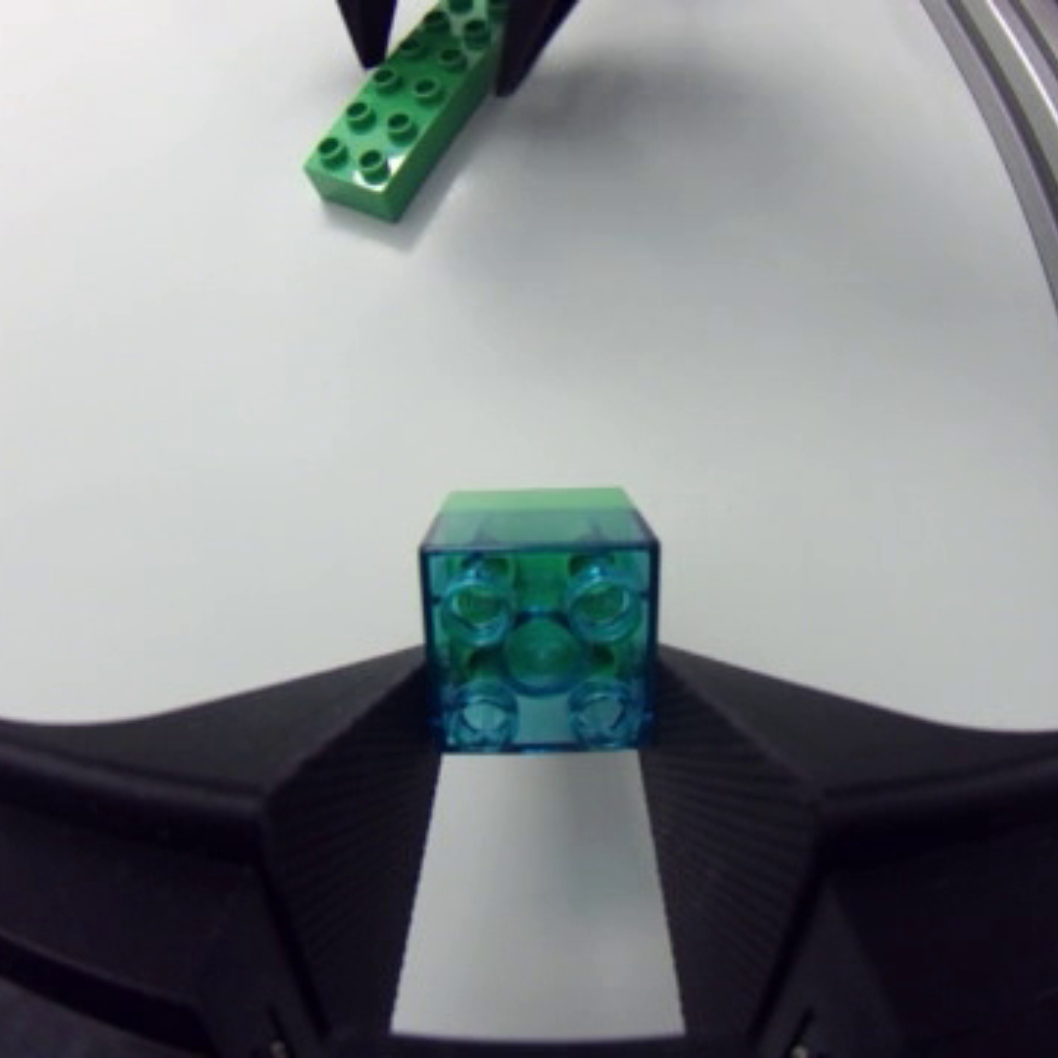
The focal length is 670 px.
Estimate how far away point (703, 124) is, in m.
0.200
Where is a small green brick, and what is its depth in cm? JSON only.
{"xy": [380, 148], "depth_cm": 18.1}
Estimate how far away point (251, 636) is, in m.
0.178
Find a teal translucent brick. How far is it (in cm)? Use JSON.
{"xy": [539, 556], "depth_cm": 9.5}
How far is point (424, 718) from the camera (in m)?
0.089
